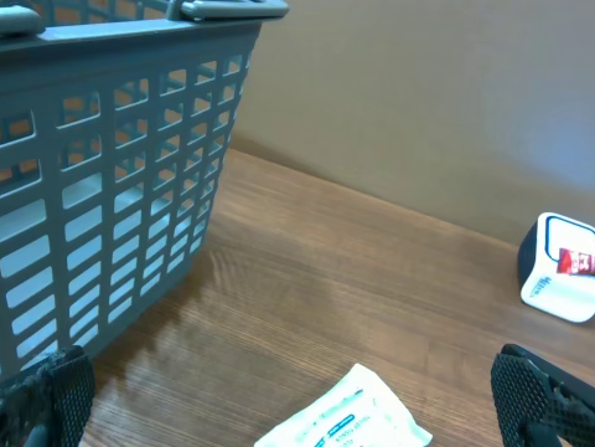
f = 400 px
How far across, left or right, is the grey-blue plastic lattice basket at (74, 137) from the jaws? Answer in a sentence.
It comes to 105mm left.
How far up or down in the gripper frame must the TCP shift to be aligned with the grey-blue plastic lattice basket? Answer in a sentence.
Move 26mm up.
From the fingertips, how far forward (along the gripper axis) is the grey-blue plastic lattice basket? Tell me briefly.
119mm.
